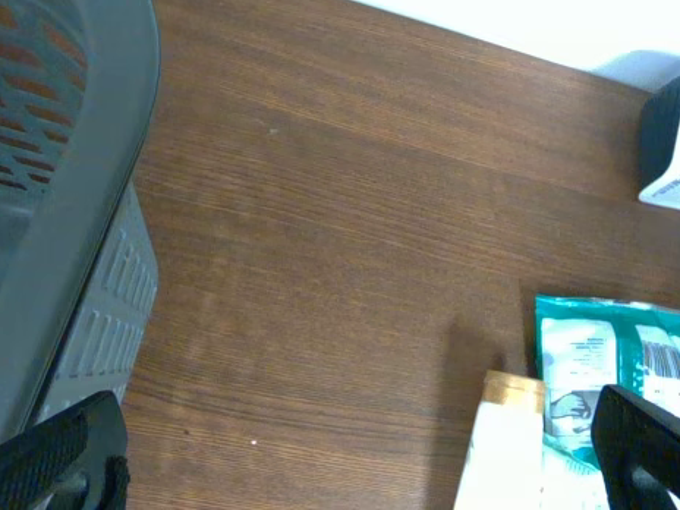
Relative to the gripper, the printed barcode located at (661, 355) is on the right.
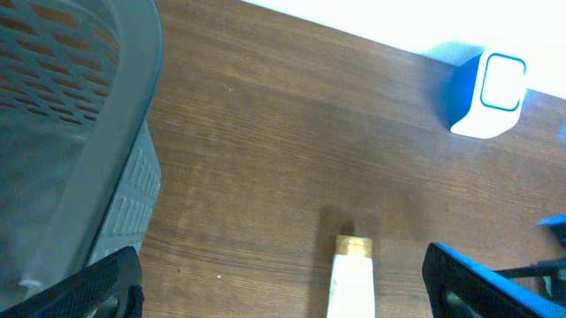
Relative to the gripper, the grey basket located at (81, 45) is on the left.
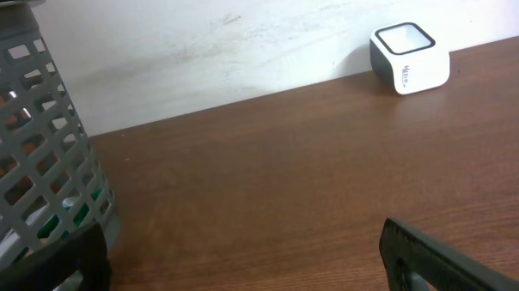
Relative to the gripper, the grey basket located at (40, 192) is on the left.
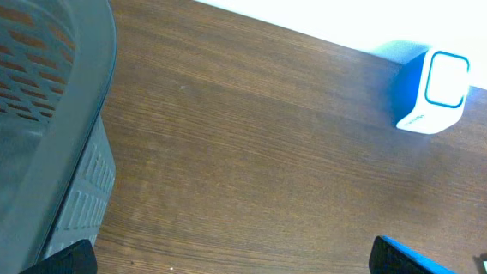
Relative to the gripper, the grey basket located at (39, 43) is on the left.
